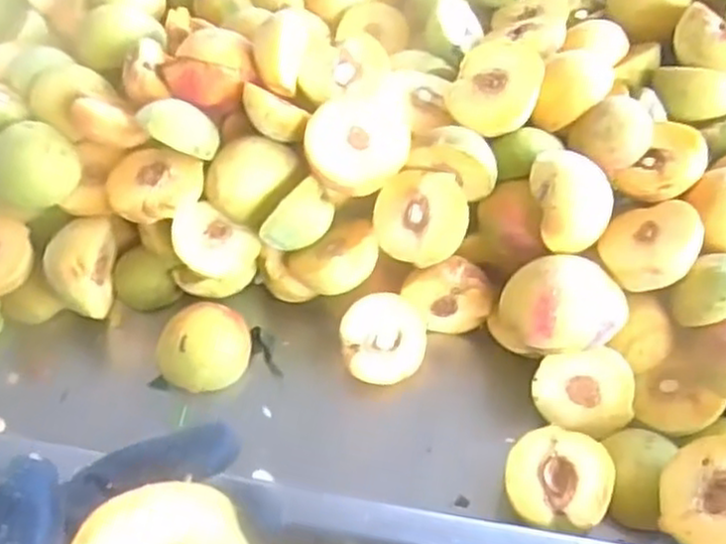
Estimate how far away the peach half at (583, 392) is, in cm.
47.9
